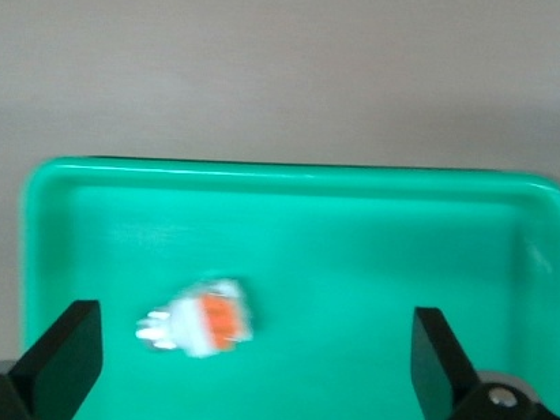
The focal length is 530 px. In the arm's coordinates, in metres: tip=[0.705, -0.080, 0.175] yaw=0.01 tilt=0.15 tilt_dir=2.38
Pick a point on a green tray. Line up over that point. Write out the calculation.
Green tray: pixel (335, 250)
Where the gripper would land: (304, 237)
Gap right in the picture ~ 0.020 m
Gap up in the picture ~ -0.008 m
Picture right, in the arm's axes = (cos(yaw), sin(yaw)) = (cos(0.01), sin(0.01)) = (1.000, 0.010)
Picture up, in the arm's axes = (-sin(yaw), cos(yaw)) = (-0.010, 1.000)
Move = gap right * picture right + gap up * picture up = 0.020 * (1.000, 0.010) + (-0.008) * (-0.010, 1.000) = (0.020, -0.008) m
Target = tip + move = (0.705, -0.080) + (0.020, -0.008) = (0.725, -0.088) m
Distance to move = sqrt(0.020**2 + (-0.008)**2) = 0.022 m
Lined up before moving (within 0.02 m)? 0.022 >= 0.02, so no
